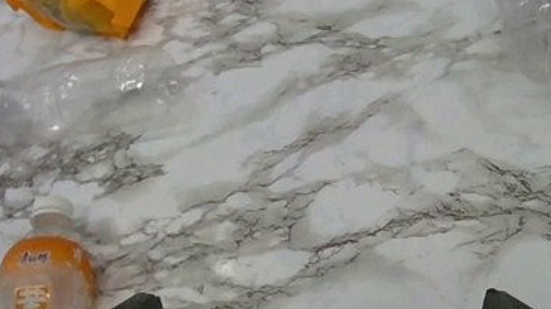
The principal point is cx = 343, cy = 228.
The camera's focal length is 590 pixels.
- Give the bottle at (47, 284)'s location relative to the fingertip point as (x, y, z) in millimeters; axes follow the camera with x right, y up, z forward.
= [-198, -19, 255]
